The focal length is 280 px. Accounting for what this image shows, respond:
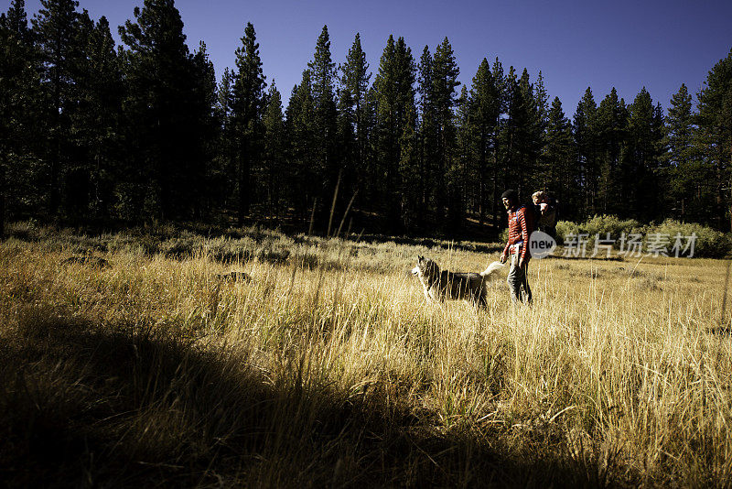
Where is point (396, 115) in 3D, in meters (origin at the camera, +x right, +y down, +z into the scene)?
(3.49, -14.63, 31.95)

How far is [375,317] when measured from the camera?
3.50m

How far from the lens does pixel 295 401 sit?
1669 millimetres

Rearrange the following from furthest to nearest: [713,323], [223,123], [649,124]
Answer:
[649,124] > [223,123] > [713,323]

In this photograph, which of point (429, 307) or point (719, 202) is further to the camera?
point (719, 202)

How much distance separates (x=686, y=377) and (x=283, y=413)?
296 centimetres

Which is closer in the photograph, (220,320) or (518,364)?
(518,364)

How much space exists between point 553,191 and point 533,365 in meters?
40.4

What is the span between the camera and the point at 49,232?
30.8ft

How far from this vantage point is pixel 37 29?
59.1 ft

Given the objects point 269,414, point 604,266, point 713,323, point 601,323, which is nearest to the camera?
point 269,414

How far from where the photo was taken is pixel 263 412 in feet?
5.57

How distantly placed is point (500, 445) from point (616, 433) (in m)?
0.76

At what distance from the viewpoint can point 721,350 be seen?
103 inches

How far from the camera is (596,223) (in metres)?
23.5

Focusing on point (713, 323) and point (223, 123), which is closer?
point (713, 323)

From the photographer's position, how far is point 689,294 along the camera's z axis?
7949 millimetres

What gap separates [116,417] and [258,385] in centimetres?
72

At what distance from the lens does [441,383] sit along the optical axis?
213 centimetres

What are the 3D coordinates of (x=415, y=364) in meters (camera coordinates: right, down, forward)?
(0.43, 1.04, 2.42)

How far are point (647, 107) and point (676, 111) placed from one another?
11131 millimetres

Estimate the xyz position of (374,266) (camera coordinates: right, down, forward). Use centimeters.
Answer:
(30, 74, 968)

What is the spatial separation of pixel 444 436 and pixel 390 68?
35.7 m
